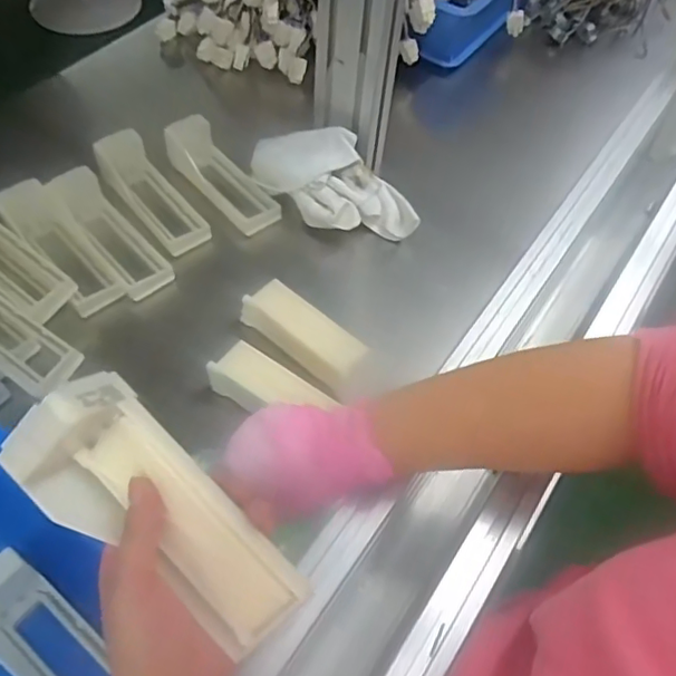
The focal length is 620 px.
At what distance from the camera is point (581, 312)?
743 millimetres

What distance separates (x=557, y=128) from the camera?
1051 mm

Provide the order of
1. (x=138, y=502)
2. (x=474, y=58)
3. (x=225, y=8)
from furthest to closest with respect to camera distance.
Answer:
1. (x=474, y=58)
2. (x=225, y=8)
3. (x=138, y=502)

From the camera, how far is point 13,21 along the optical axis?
219.7cm

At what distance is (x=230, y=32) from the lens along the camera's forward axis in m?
0.873

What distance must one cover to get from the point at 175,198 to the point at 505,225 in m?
0.641

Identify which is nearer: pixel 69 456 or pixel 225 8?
pixel 69 456

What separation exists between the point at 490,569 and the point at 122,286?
455 millimetres

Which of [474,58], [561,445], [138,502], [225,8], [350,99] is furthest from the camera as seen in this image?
[474,58]

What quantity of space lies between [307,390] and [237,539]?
23.9 centimetres

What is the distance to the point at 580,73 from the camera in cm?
100.3

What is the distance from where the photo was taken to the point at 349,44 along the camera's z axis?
2.153 ft

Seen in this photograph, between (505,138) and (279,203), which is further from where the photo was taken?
(505,138)

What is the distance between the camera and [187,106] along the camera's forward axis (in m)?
0.948

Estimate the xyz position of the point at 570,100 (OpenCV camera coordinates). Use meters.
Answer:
(0.383, -0.391, 1.029)

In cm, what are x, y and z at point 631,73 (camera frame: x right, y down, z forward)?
(47.4, -42.7, 100.6)

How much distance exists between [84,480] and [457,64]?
84.4cm

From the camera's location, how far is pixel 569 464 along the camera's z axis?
0.363 m

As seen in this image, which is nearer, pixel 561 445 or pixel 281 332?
pixel 561 445

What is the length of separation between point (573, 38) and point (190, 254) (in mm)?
711

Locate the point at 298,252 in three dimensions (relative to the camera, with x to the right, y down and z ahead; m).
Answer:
(-0.046, -0.099, 0.721)

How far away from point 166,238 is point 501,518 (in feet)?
1.525

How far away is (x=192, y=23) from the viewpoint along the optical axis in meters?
0.929
